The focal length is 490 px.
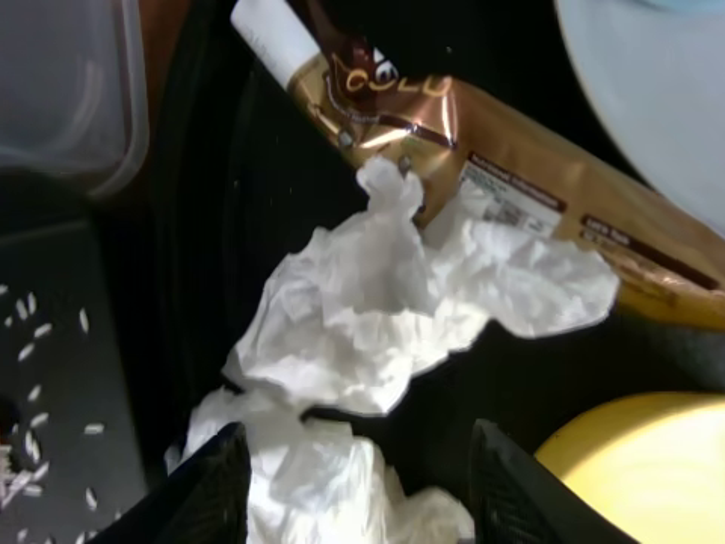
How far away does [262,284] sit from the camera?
0.161 metres

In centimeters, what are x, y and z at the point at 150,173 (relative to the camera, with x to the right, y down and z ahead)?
(-6.3, -2.9, 14.6)

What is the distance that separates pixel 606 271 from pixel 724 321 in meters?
0.046

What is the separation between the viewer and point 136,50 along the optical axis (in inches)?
6.33

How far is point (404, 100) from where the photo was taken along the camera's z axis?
13.2 centimetres

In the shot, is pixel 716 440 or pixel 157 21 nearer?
pixel 716 440

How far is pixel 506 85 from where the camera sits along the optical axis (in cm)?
15.1

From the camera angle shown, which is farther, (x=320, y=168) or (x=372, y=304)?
(x=320, y=168)

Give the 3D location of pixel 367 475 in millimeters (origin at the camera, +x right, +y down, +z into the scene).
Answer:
(1, 54, 129)

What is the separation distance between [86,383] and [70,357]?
0.011 metres

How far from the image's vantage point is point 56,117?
16.2 cm

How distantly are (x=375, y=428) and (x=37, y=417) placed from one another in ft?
0.391

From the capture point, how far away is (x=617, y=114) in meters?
0.138

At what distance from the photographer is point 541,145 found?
12.5 centimetres

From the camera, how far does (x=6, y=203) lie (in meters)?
0.147

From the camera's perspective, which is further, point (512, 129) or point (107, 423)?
point (107, 423)

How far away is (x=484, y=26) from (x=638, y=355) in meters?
0.112

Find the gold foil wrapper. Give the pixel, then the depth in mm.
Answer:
[529,182], 127 mm
